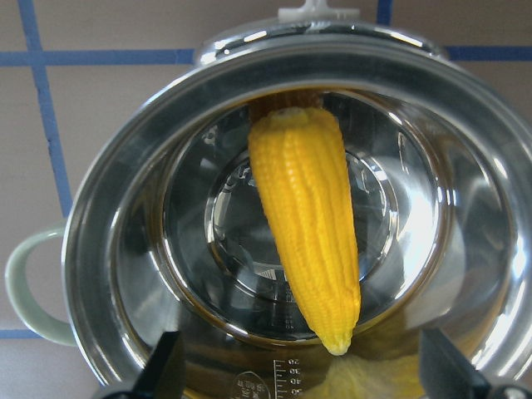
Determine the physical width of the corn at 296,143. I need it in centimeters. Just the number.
4.7

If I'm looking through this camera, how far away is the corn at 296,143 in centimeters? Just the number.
19.9

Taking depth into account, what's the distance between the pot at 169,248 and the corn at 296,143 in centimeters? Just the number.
11.3

